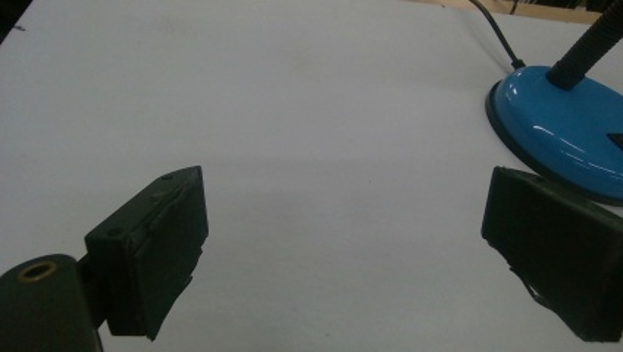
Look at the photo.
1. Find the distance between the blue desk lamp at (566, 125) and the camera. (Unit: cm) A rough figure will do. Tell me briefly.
Roughly 23 centimetres.
